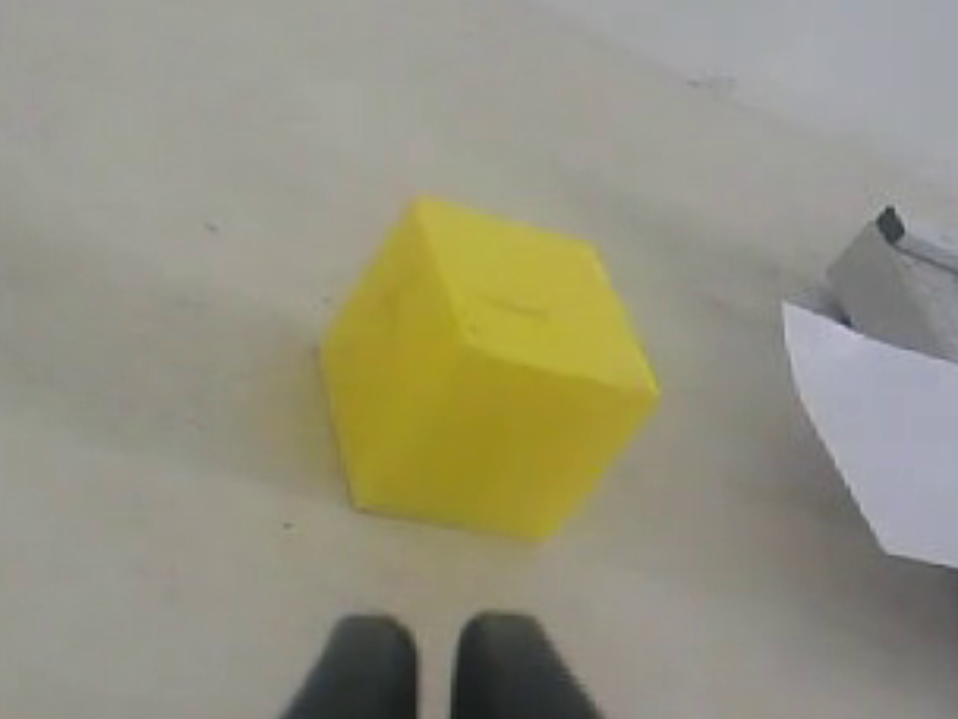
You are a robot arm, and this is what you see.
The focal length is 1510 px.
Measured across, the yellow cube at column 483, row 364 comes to 8.9 cm.
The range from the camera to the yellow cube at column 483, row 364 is 36.4 cm.
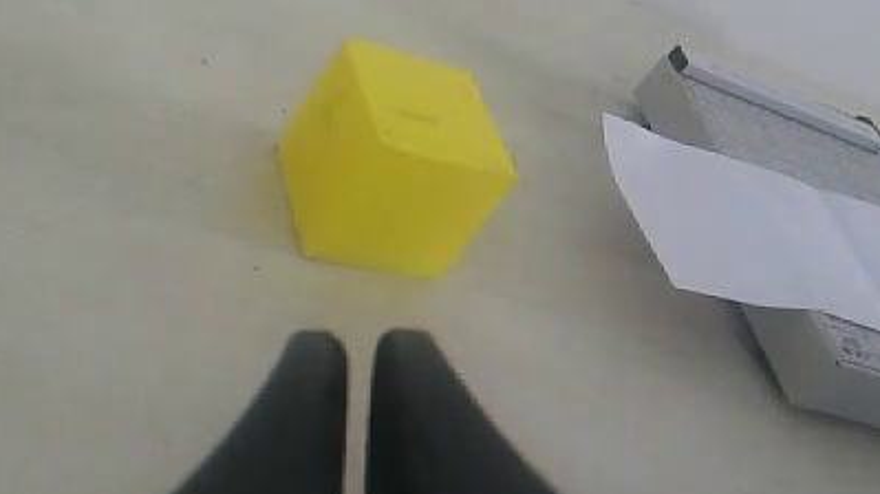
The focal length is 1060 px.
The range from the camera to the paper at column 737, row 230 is 50.0 cm.
